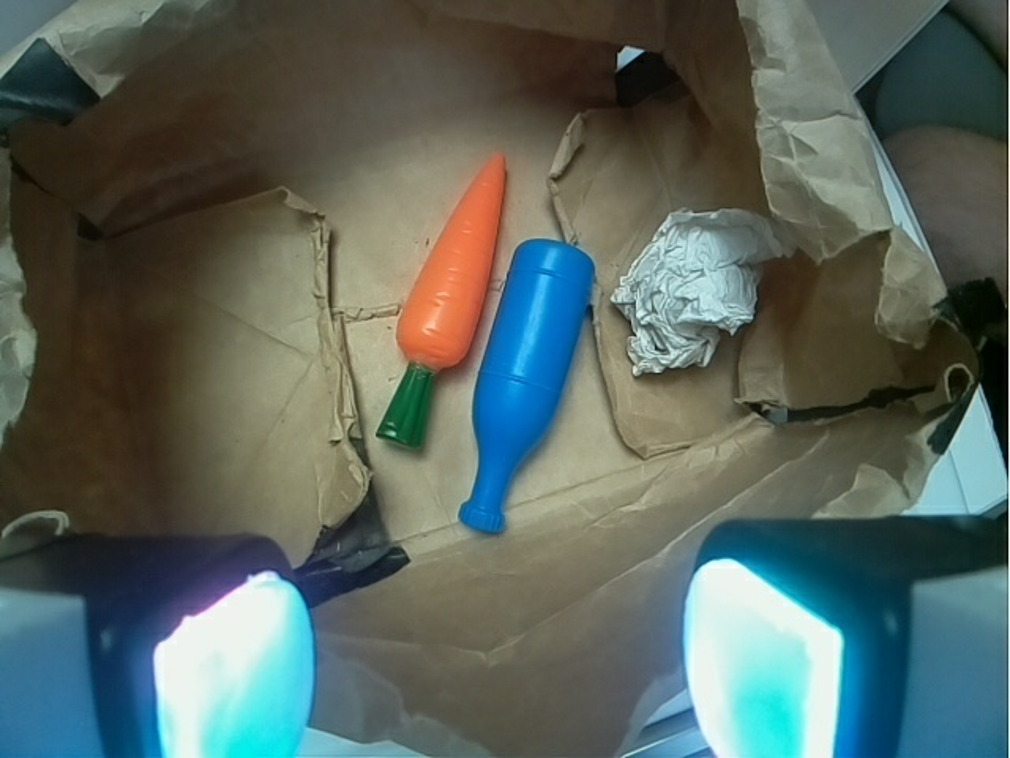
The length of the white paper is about 7.0 centimeters.
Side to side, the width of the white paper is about 4.2 centimeters.
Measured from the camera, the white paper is 18.0 centimeters away.
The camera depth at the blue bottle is 19.0 centimeters.
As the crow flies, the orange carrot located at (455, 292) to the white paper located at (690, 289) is 8.5 centimeters.
